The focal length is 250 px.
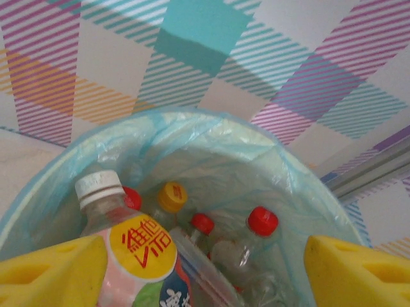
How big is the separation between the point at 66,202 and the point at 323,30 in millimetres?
305

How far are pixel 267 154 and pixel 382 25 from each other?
19.6 centimetres

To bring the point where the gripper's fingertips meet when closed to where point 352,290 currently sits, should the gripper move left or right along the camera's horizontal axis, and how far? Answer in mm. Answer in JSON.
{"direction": "right", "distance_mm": 38}

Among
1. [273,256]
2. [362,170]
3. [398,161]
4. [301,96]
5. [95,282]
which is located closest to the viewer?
[95,282]

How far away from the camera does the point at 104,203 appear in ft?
0.504

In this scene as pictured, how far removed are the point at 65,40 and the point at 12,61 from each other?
9.2 centimetres

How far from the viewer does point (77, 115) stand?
0.413 meters

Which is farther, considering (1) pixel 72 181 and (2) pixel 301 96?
(2) pixel 301 96

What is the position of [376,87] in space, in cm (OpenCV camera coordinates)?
(23.5, -9.0, 33.5)

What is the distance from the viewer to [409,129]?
390 millimetres

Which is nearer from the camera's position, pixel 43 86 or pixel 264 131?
pixel 264 131

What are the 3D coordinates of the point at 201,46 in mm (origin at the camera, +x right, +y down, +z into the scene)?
(0, -132, 306)

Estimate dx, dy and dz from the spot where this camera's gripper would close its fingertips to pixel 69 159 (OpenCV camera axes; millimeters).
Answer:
(-80, -32, 55)

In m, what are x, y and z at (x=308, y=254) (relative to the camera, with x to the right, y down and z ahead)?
(0.039, 0.036, 0.091)

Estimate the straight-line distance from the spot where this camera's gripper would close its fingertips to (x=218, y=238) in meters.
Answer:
0.246

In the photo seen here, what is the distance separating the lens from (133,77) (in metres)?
0.347

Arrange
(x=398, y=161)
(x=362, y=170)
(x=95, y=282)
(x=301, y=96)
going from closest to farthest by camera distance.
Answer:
1. (x=95, y=282)
2. (x=301, y=96)
3. (x=398, y=161)
4. (x=362, y=170)

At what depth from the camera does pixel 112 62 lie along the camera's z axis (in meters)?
0.331

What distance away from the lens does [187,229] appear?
1.115ft

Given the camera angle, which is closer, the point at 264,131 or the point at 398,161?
the point at 264,131

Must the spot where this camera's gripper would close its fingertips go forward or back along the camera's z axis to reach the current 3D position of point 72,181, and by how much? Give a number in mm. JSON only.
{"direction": "forward", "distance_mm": 62}

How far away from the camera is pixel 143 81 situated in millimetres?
352

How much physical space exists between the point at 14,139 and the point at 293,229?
18.40 inches

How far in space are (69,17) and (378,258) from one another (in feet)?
1.153

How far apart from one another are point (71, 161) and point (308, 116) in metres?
0.343

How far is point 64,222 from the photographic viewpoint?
0.535ft

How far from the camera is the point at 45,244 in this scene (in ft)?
0.497
